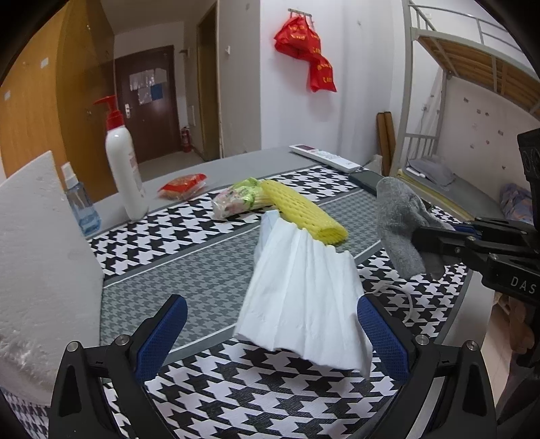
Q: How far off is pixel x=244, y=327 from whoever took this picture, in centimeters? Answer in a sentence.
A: Measured from the camera, pixel x=244, y=327 is 10.2 centimeters away.
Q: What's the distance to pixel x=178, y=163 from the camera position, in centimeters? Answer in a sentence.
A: Pixel x=178, y=163 lies at roughly 275.0 centimeters from the camera.
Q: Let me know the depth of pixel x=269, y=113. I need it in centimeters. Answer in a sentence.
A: Pixel x=269, y=113 appears at a camera distance of 119.8 centimeters.
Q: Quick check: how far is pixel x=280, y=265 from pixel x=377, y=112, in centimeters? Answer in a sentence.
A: The real-world distance between pixel x=280, y=265 and pixel x=377, y=112 is approximately 229.9 centimeters.
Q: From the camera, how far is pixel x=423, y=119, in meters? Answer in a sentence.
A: Pixel x=423, y=119 is at a depth of 1.455 meters.
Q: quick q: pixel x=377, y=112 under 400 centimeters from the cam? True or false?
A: True.
